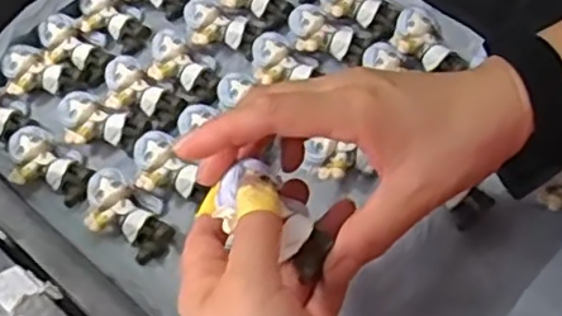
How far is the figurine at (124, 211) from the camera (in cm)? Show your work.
Opposite edges: (86, 187), (172, 245)
Real size ≈ 6.3 cm
Size in the image = sqrt((172 - 86)^2 + (245 - 187)^2) = 104 px
Focal length ≈ 730 px
Distance = focal length * real size / size in the image = 730 * 6.3 / 104 = 44.2 cm
